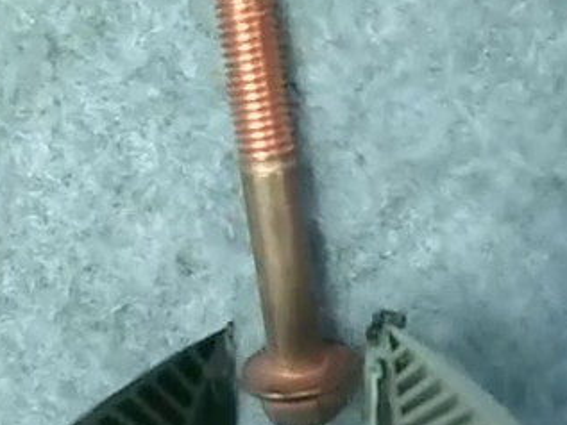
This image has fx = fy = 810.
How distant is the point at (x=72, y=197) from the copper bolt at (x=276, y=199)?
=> 3.8 centimeters
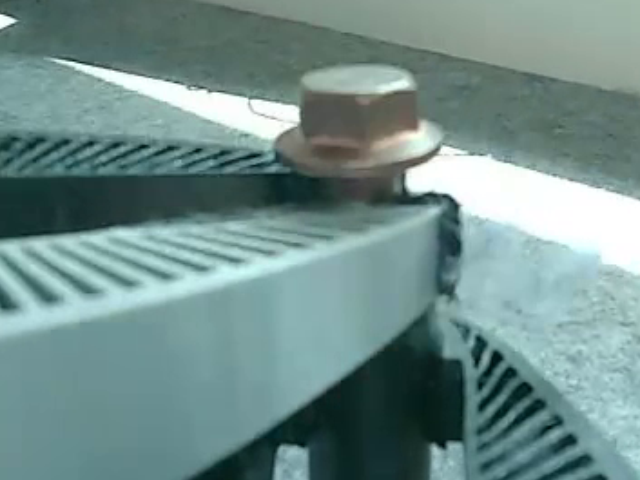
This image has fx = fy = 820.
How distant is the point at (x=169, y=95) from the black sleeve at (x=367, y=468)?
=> 44.4 centimeters
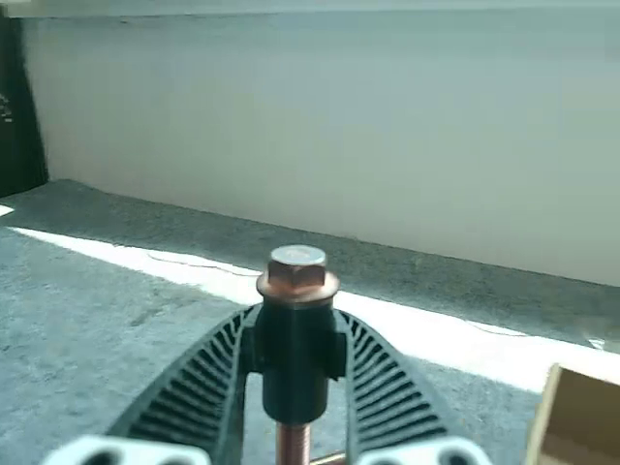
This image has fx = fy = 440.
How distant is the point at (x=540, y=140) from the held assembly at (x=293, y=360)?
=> 37.5 centimeters
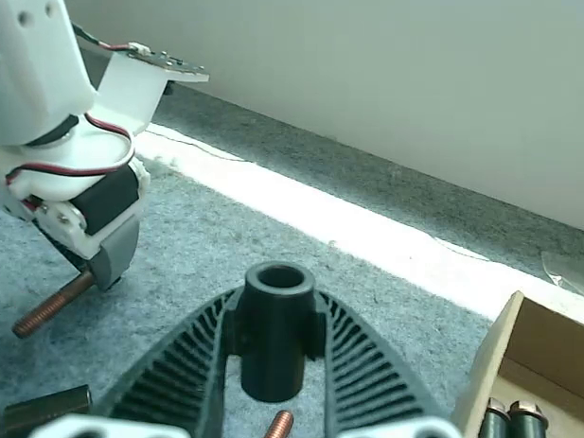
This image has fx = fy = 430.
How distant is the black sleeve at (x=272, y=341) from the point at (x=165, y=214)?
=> 24.8 centimeters
